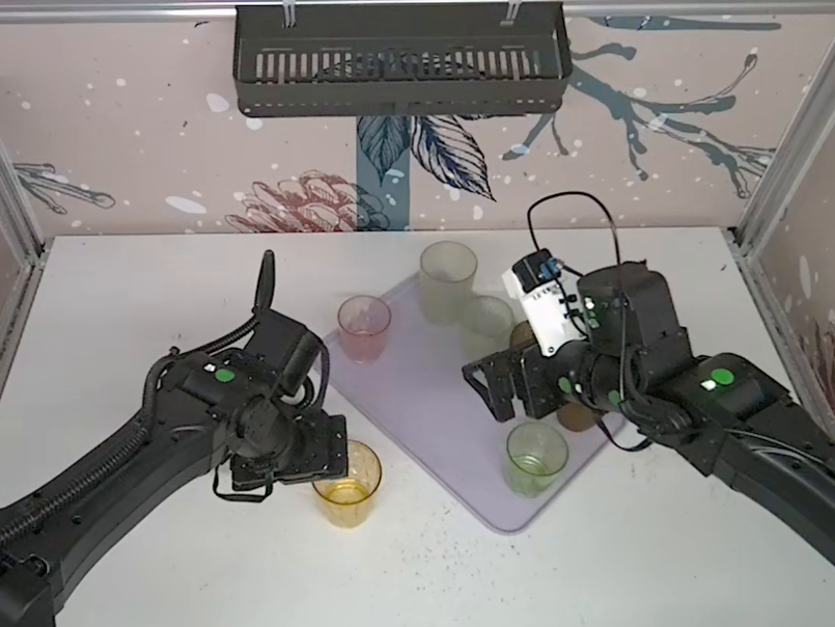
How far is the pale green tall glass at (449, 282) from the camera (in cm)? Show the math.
Edges: (449, 239), (449, 326)
Actual size ≈ 12.8 cm
Size in the image = 326 - 239 = 87 px
Focal length ≈ 750 px
Distance from the camera = focal length × actual size / size in the image = 750 × 12.8 / 87 = 110.3 cm
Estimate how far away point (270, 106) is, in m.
0.925
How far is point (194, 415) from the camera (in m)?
0.569
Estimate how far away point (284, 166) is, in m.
1.172
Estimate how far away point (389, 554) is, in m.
0.898
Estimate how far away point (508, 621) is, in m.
0.850
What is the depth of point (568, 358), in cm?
67.4
